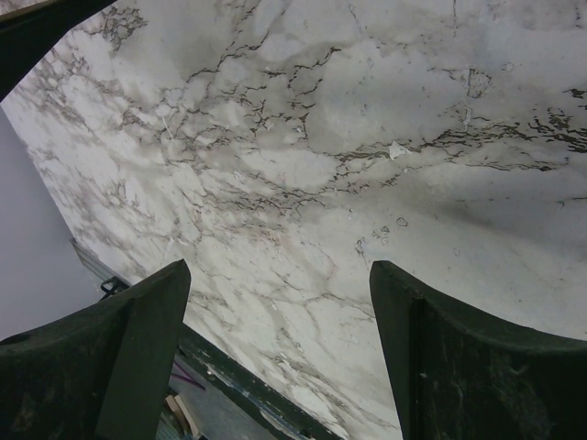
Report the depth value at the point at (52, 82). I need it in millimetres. 399
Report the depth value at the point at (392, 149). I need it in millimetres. 164
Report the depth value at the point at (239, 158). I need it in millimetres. 241
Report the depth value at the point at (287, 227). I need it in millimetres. 244
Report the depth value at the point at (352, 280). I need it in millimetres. 227
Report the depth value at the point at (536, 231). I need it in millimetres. 139
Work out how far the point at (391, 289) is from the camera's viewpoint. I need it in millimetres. 120
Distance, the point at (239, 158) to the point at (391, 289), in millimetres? 153
